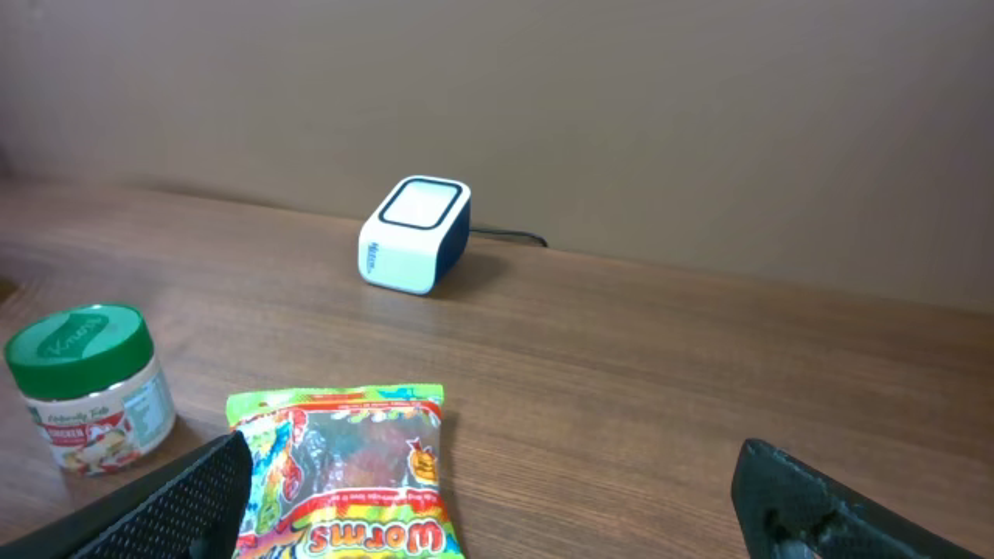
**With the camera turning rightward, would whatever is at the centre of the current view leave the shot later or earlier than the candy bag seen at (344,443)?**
later

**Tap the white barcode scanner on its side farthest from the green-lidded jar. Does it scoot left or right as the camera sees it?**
left

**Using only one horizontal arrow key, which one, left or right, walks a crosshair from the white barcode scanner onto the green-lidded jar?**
left

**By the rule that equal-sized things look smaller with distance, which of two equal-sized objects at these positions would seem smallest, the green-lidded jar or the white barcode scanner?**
the white barcode scanner

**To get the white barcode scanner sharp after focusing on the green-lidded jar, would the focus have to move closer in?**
no

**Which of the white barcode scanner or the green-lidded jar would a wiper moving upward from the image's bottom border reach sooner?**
the green-lidded jar

